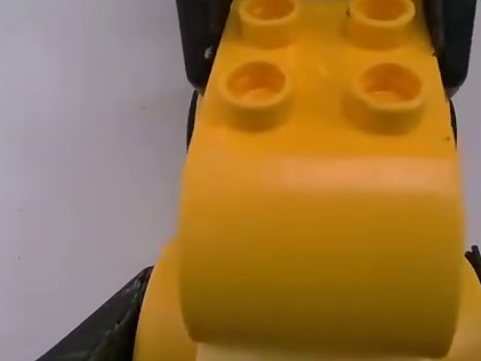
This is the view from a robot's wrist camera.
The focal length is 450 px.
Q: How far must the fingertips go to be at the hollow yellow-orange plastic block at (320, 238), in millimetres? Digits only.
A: 48
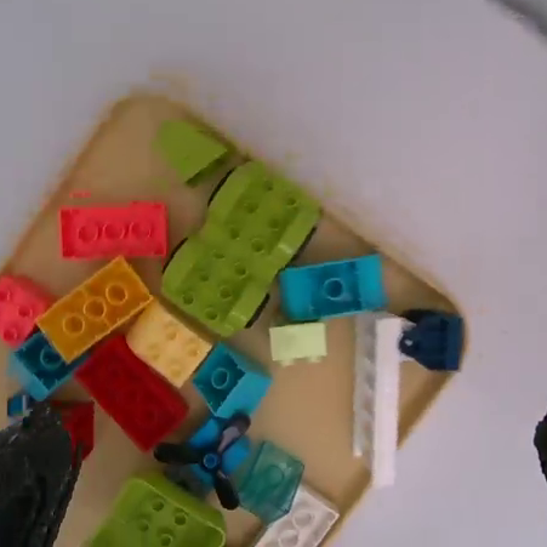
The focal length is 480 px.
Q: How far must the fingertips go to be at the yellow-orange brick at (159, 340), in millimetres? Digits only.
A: 207
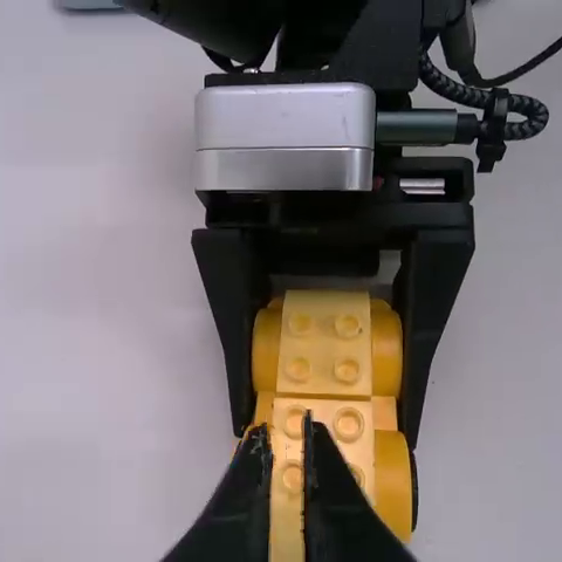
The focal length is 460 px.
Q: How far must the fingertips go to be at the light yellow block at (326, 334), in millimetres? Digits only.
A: 69
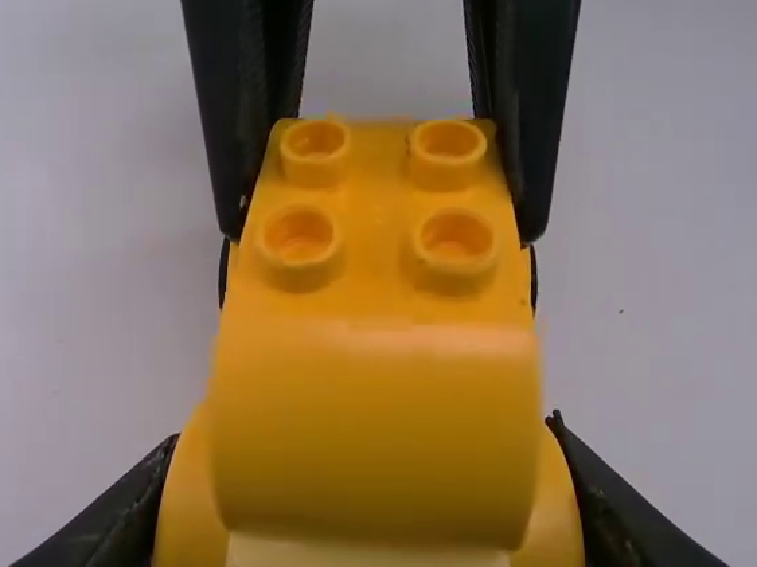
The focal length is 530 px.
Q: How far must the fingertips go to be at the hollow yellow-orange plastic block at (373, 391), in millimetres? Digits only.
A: 46
